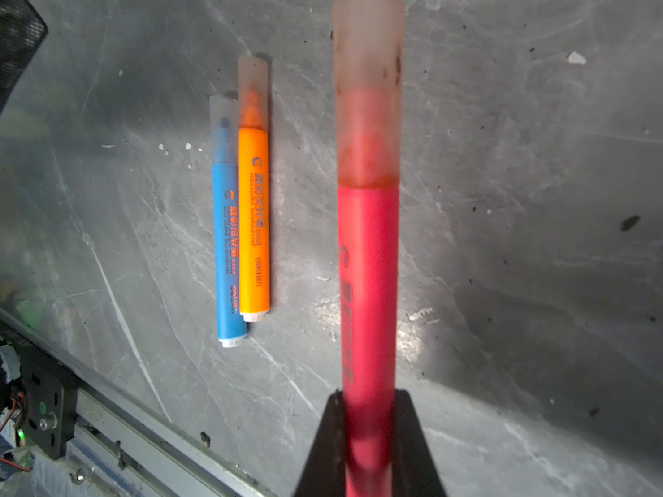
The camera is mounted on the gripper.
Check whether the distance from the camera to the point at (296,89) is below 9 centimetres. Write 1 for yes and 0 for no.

0

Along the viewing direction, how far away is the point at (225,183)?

approximately 17.7 centimetres

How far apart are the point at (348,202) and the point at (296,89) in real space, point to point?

approximately 12.2 centimetres

